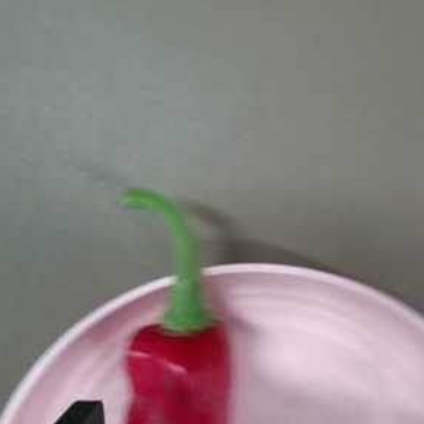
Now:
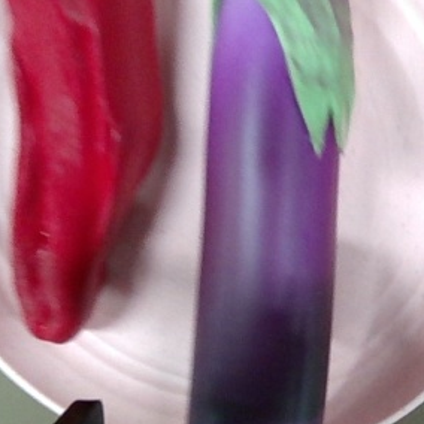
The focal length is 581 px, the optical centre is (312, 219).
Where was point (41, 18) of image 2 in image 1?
[159, 412]
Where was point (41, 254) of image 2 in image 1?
out of view
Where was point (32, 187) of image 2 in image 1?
out of view
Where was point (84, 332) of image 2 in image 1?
out of view
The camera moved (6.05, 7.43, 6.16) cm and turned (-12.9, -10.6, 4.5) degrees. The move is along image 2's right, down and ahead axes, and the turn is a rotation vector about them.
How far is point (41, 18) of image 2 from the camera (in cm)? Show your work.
In image 1: (159, 412)
Lens distortion: small
Without the rotation = (159, 412) rotated by (12.9, 10.6, -4.5) degrees = (284, 278)
Shift in y = 278 - 18 = 260 px
Pixels from centre = 278 - 219 = 59 px
Depth = (focal length * move down - pixels from centre * move ahead) / shift = (581 * 7.43 - 59 * 6.16) / 260 = (4316.83 - 363.44) / 260 = 3953.39 / 260 = 15.2 cm
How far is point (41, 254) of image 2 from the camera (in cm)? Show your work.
In image 1: out of view, so can't triangulate
Depth ~ 17.6 cm
